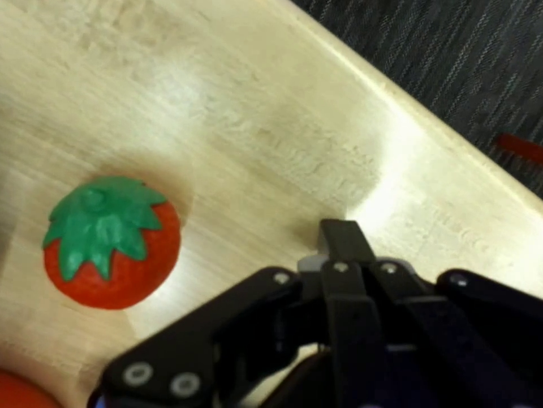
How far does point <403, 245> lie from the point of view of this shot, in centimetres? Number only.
18.1
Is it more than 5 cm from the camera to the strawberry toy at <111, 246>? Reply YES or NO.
YES
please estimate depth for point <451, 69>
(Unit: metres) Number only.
1.160
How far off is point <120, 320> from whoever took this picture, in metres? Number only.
0.184
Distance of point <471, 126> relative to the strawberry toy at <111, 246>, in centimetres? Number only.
129.4
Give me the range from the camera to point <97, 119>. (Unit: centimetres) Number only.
15.1
